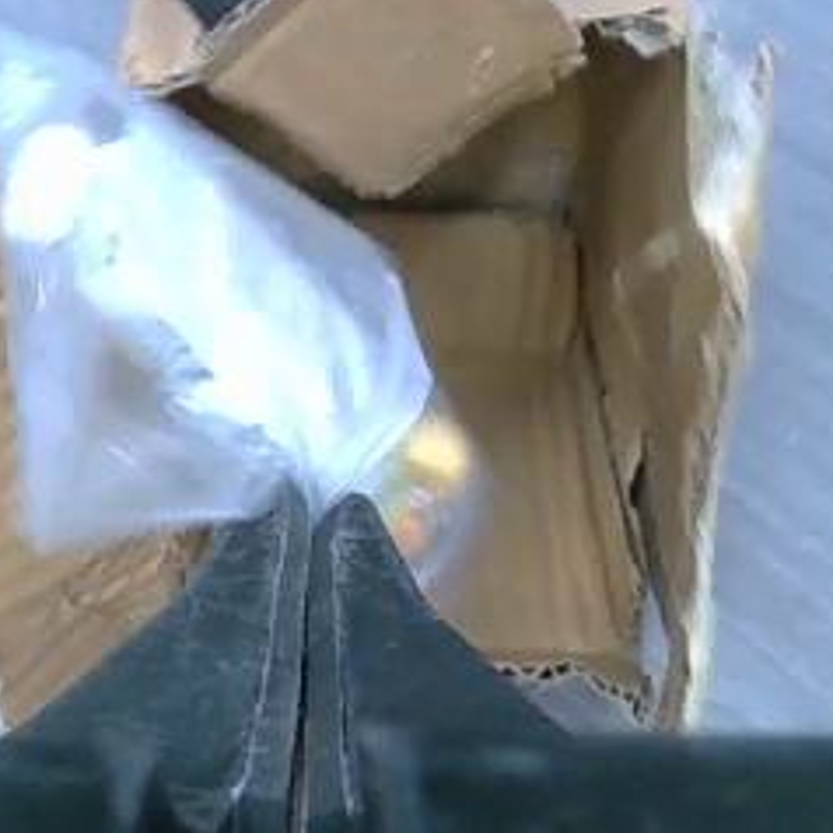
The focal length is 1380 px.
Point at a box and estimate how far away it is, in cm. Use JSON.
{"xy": [484, 68], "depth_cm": 15.9}
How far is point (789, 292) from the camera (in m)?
0.313
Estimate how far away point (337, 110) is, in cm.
15.9
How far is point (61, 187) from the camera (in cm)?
13.5
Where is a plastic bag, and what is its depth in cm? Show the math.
Location: (211, 341)
Edges: (7, 326), (400, 286)
Size in pixels = √((400 - 7)² + (326 - 286)²) = 395 px
Actual size ≈ 4.1 cm
Distance from the camera = focal length × actual size / size in pixels = 1380 × 4.1 / 395 = 14.3 cm
